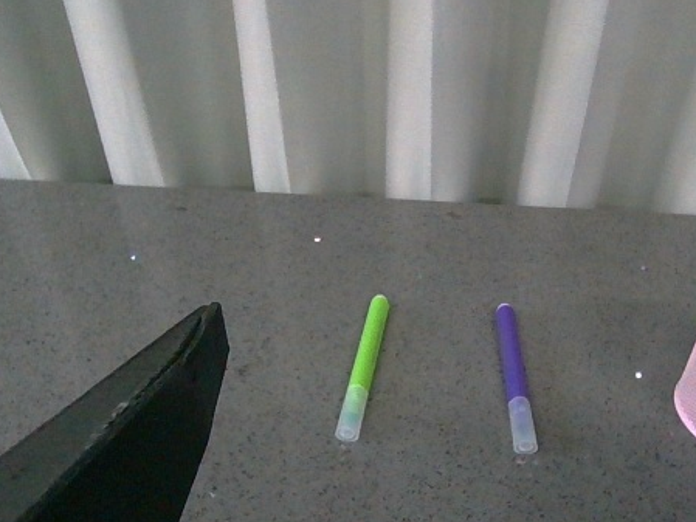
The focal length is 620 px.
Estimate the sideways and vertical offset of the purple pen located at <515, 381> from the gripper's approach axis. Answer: 2.5 in to the right; 10.4 in down
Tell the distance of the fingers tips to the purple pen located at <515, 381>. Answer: 14.4 in
